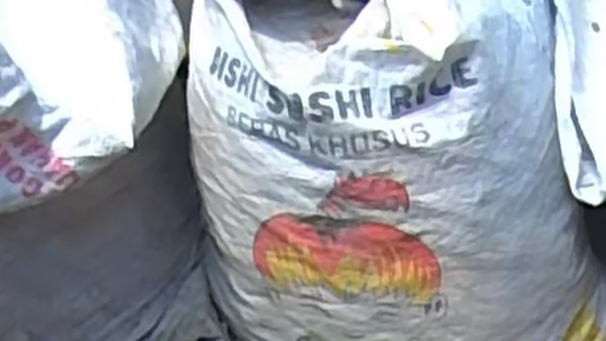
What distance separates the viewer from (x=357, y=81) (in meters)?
0.560

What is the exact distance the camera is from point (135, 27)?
2.066 feet

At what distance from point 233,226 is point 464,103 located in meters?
0.191

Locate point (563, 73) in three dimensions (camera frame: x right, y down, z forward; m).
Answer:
(0.181, -0.067, 0.606)

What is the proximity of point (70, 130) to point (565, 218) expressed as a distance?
0.338 metres

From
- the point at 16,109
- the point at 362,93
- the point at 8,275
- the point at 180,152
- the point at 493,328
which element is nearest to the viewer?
the point at 16,109

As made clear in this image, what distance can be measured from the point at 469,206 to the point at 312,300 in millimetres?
132

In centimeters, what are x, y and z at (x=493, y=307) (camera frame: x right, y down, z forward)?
(13.2, 9.4, 61.6)

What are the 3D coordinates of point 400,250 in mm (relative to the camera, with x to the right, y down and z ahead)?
(65, 52, 590)

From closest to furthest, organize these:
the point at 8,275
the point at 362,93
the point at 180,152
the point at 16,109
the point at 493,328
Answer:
the point at 16,109, the point at 362,93, the point at 493,328, the point at 8,275, the point at 180,152

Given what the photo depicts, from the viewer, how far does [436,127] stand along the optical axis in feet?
1.829

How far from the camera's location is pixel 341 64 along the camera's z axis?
1.831 ft

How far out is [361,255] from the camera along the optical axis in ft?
1.955

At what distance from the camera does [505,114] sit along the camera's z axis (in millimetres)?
574

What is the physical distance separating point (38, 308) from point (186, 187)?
15.0 cm

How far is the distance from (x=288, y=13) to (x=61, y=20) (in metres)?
0.160

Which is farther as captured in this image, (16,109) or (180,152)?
(180,152)

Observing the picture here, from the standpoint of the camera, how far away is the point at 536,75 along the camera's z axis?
0.596 metres

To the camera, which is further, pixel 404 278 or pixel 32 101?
pixel 404 278

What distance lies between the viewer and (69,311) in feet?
2.386

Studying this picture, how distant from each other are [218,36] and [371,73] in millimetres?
129

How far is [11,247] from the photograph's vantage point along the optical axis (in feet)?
2.319

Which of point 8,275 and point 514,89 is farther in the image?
point 8,275
